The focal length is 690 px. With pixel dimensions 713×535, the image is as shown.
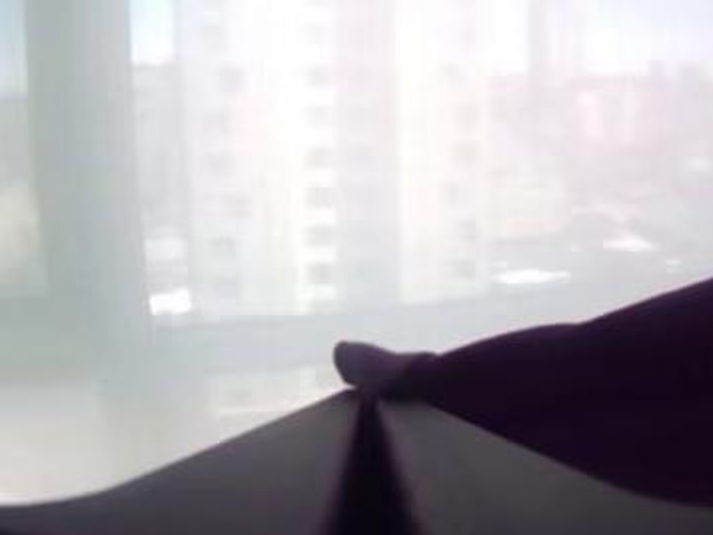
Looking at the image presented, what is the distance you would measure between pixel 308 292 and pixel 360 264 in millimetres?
80

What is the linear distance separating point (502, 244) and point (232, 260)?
14.86 inches

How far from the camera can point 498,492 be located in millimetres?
59

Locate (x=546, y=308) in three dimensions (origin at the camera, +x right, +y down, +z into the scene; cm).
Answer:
(28.5, 6.3, 101.0)

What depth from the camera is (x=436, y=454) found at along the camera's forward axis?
0.239 feet

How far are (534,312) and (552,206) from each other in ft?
0.530

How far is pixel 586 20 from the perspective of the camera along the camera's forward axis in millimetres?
890

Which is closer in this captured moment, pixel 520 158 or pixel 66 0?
pixel 66 0

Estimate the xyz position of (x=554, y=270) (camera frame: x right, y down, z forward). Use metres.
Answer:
(0.293, 0.006, 0.994)

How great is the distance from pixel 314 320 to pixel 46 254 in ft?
1.229

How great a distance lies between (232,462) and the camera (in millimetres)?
68

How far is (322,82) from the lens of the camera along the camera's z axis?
2.806 feet

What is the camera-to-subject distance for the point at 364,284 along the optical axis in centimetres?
94.4

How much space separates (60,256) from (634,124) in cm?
83.0

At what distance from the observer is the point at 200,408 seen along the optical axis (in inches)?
37.34

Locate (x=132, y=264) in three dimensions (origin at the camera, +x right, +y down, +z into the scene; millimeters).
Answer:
(-294, -2, 874)

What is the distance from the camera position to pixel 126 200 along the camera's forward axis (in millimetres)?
850

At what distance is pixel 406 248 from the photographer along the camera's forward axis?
94.1 centimetres

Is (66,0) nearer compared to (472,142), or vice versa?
(66,0)

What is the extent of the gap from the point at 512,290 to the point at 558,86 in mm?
301
